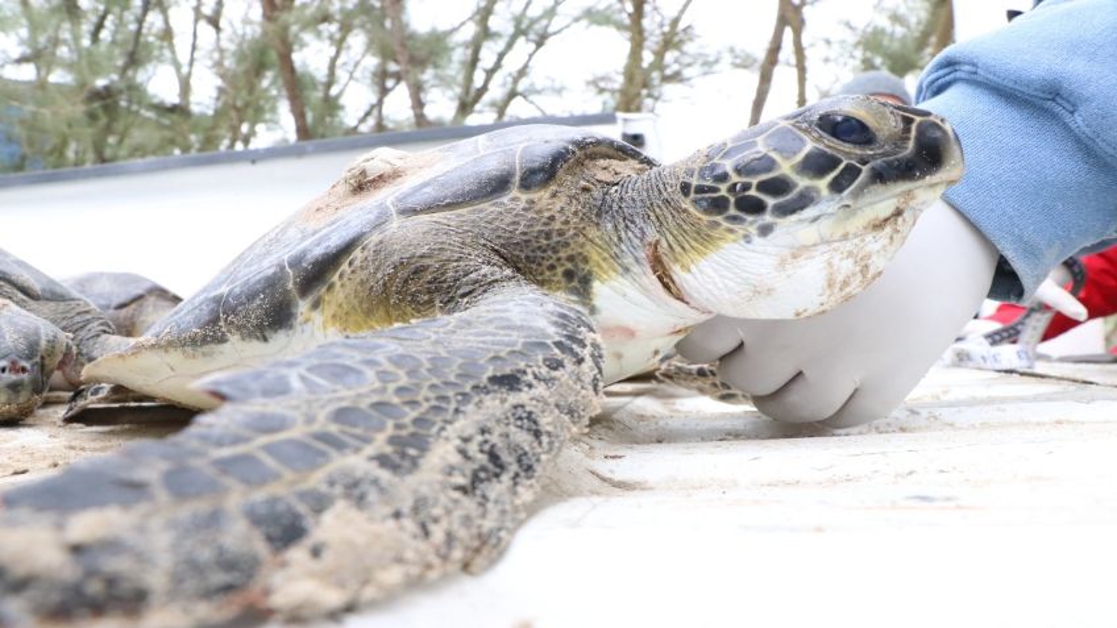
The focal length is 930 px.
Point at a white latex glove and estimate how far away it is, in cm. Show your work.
Location: (858, 333)
Edge pixels: (744, 391), (995, 262)
Span in the image = √((995 - 744)² + (391 - 262)²) = 282 px
True span ≈ 11.0 cm
Depth = focal length · true span / span in the image = 930 · 11.0 / 282 = 36.3 cm
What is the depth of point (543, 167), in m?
0.334
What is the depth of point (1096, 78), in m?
0.363
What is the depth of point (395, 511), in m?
0.173
